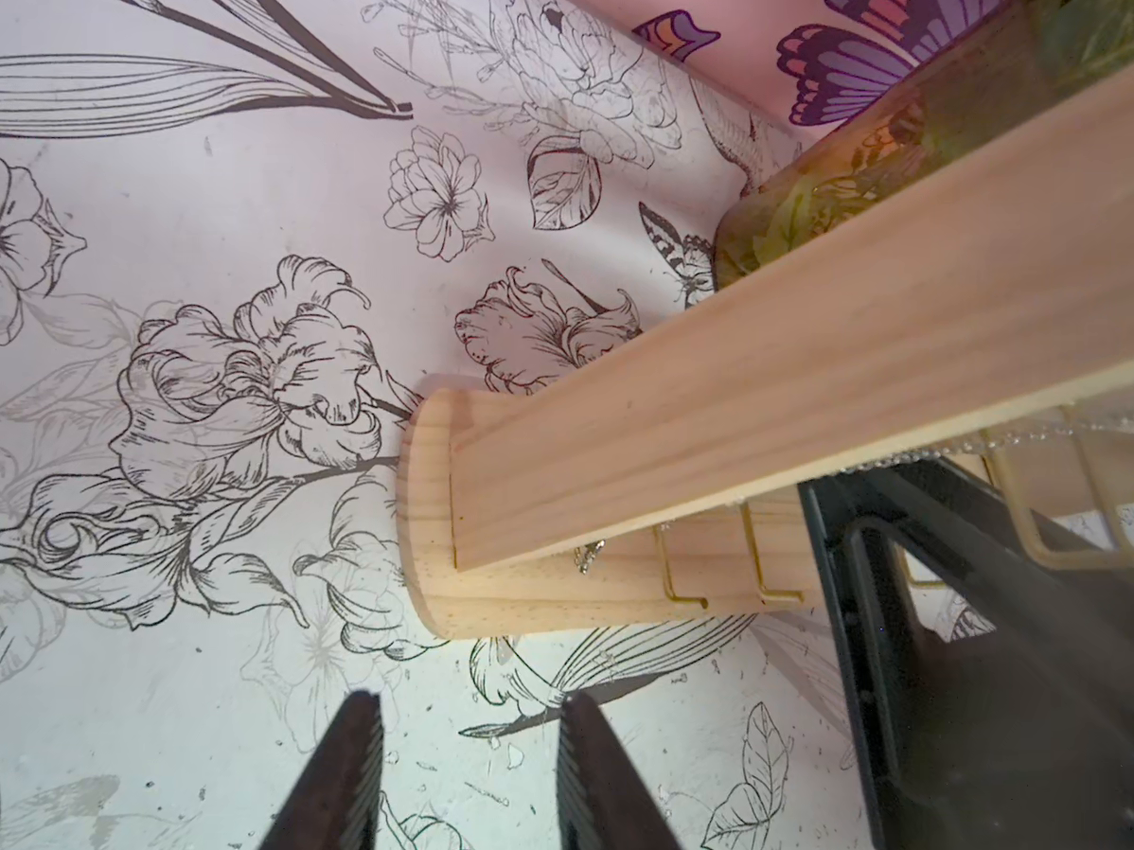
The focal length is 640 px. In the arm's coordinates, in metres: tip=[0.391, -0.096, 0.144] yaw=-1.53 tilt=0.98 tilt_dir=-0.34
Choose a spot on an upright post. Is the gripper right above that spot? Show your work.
Upright post: pixel (876, 361)
Going straight down, the gripper lands at: (275, 694)
Offset right in the image: about 0.059 m
Offset up in the image: about 0.054 m
Image right, in the arm's axes = (cos(yaw), sin(yaw)) = (cos(-1.53), sin(-1.53)) = (0.041, -0.999)
Image up, in the arm's axes = (-sin(yaw), cos(yaw)) = (0.999, 0.041)
Move = offset right * image right + offset up * image up = 0.059 * (0.041, -0.999) + 0.054 * (0.999, 0.041) = (0.056, -0.057) m
New position = tip + move = (0.391, -0.096) + (0.056, -0.057) = (0.447, -0.153) m
Length of the move = sqrt(0.056^2 + (-0.057)^2) = 0.080 m
Lined up (within 0.02 m)? 0.080 >= 0.02, so no
